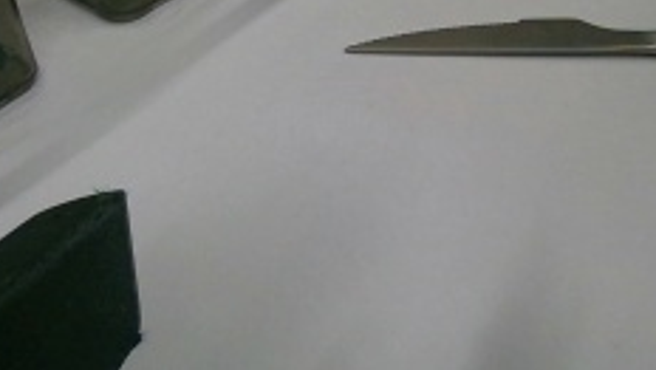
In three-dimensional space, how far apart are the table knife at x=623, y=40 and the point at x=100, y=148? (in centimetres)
19.4
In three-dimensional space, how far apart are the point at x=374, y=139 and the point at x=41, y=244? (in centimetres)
13.3
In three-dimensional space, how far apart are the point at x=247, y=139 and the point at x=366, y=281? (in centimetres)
6.0
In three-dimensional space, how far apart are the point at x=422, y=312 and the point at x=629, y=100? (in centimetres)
12.1
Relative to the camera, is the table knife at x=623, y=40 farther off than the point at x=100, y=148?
Yes
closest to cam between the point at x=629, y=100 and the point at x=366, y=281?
point at x=366, y=281
